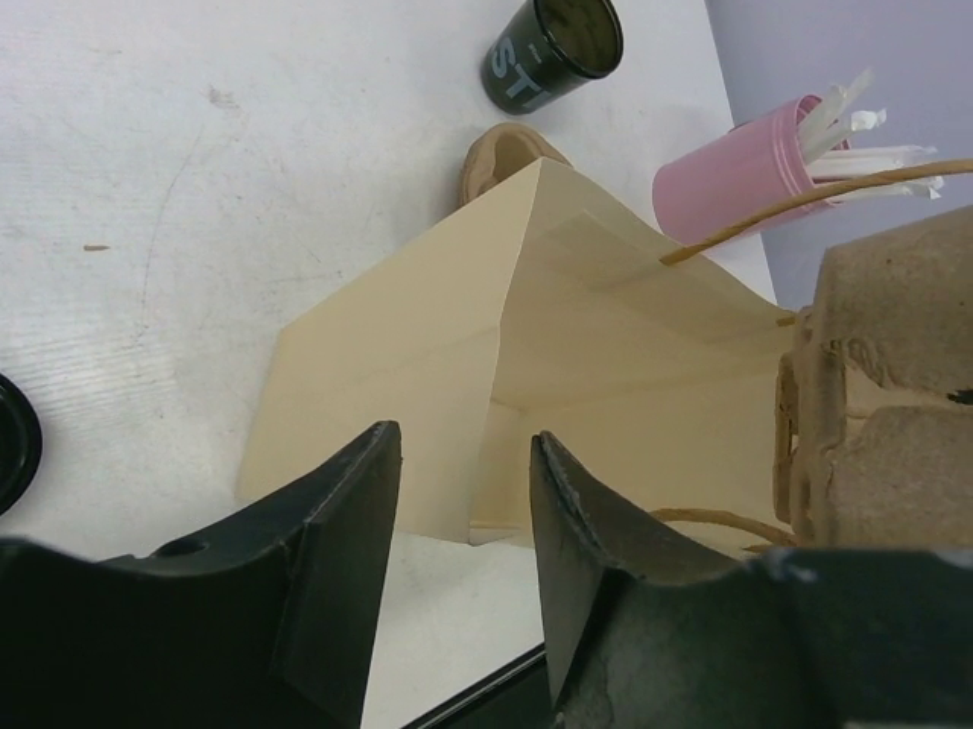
Seen from the wrist camera, the black lid is offset from the fingertips by 216 millimeters to the left.
The bag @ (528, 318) lies to the gripper's right.
From the viewpoint of this photo, the black lid is 285 millimeters away.
In the left-right direction, the black-lidded cup is displaced from the claw by 56 millimeters to the right.
